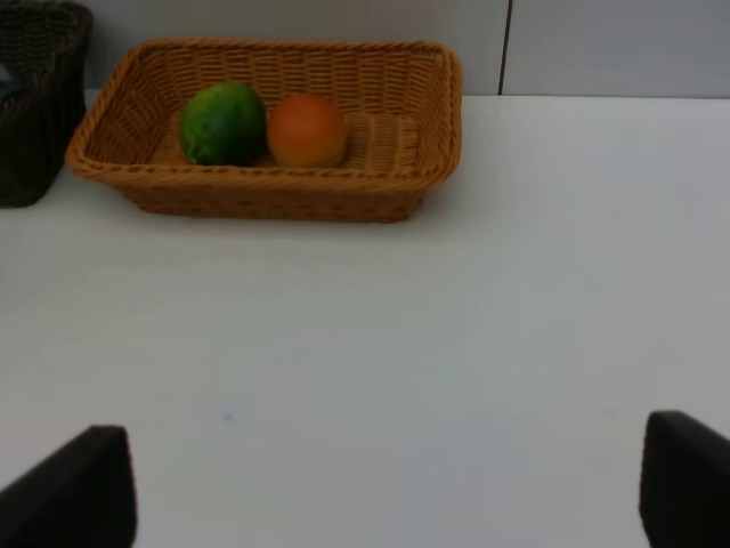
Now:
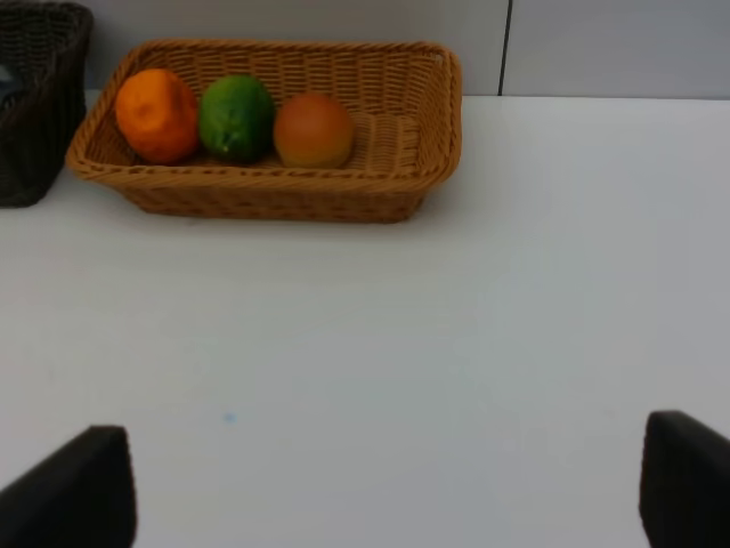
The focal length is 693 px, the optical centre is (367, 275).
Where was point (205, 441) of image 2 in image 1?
[204, 440]
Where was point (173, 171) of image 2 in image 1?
[173, 170]
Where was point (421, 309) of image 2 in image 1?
[421, 309]
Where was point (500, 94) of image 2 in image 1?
[500, 93]
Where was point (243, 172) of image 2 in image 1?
[242, 171]
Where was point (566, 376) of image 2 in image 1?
[566, 375]
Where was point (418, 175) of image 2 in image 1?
[418, 174]
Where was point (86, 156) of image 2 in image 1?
[85, 155]
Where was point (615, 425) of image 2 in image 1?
[615, 425]
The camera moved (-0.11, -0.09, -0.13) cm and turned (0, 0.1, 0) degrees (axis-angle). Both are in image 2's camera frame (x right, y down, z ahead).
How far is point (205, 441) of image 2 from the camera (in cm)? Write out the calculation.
Match in image 1: (204, 440)
Lens distortion: small
With the camera's turn undone = (204, 440) rotated by (0, -0.1, 0) degrees = (203, 440)
Shift in x = 203 - 205 = -2 px, too small to triangulate
Estimated depth ≈ 42.8 cm
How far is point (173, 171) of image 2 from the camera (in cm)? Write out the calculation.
Match in image 1: (173, 170)
Lens distortion: small
With the camera's turn undone = (173, 170) rotated by (0, -0.1, 0) degrees = (172, 170)
Shift in x = 172 - 173 = -1 px, too small to triangulate
Estimated depth ≈ 50.6 cm
